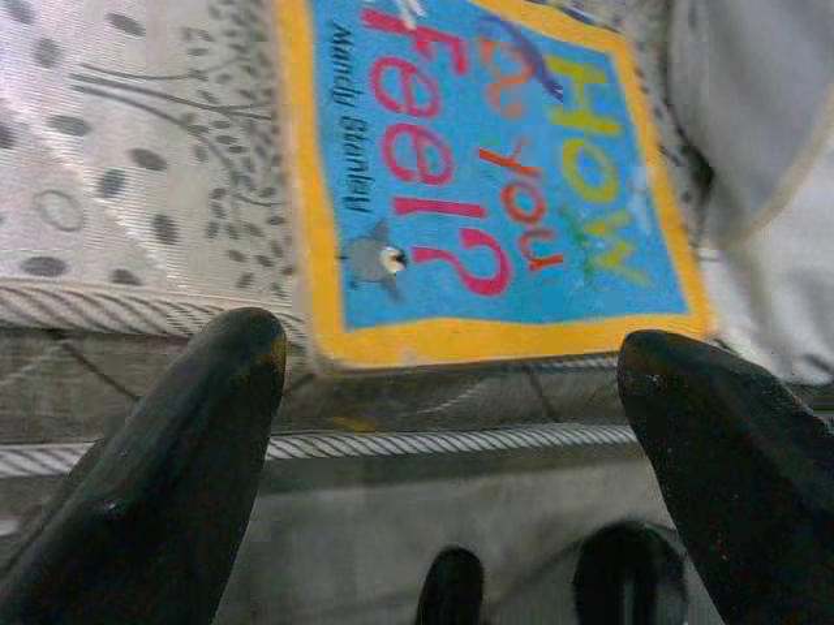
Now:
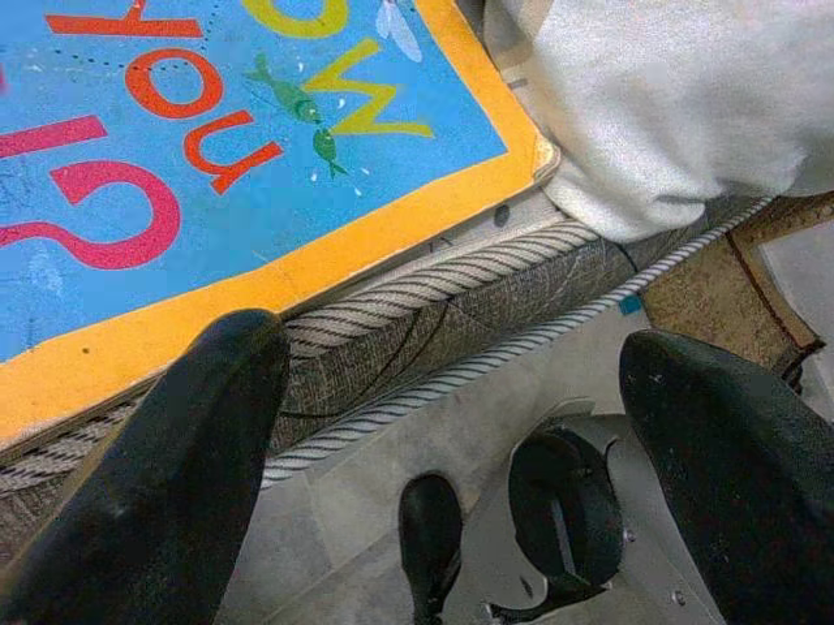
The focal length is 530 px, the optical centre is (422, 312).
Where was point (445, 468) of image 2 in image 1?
[479, 552]
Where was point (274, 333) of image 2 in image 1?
on the gripper
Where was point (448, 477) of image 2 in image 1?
[481, 561]
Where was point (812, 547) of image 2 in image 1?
on the gripper
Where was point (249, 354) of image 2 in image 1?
on the gripper
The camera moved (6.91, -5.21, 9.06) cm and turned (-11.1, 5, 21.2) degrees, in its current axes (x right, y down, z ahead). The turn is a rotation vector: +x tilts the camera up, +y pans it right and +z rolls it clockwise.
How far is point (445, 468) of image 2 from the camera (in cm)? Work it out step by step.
Same point in image 1: (479, 552)
Lens distortion: small
Corrected for the turn = (479, 552) rotated by (11.1, -5, -21.2) degrees = (490, 412)
Disparity in y = 412 - 468 = -56 px
Pixels from centre = 412 - 312 = 100 px
Depth = (focal length * move down - pixels from centre * move ahead) / disparity = (530 * (-5.21) - 100 * 9.06) / (-56) = (-2761.3 - 906) / (-56) = -3667.3 / (-56) = 65.5 cm
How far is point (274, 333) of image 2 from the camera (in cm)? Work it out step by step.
Same point in image 1: it moves with the camera, so can't triangulate
Estimated depth ~ 9.4 cm
